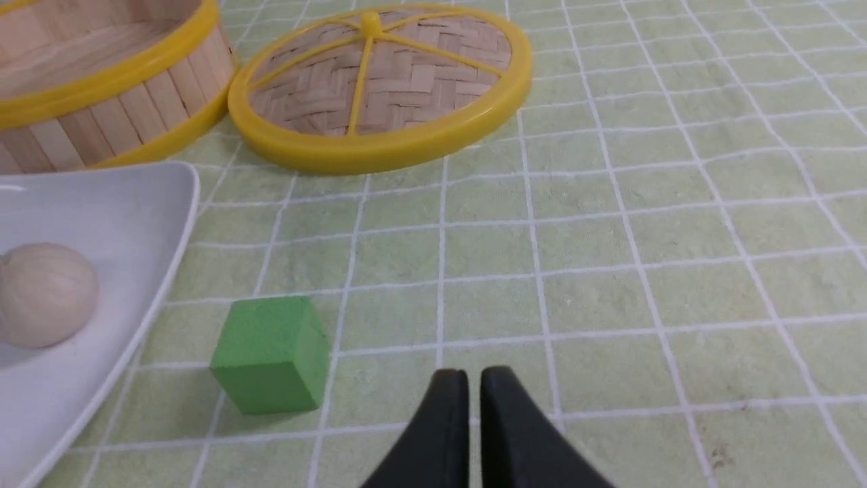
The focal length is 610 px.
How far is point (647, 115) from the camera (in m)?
0.395
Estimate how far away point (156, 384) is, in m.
0.285
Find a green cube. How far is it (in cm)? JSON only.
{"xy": [270, 353], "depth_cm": 24.3}
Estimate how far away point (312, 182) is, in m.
0.388
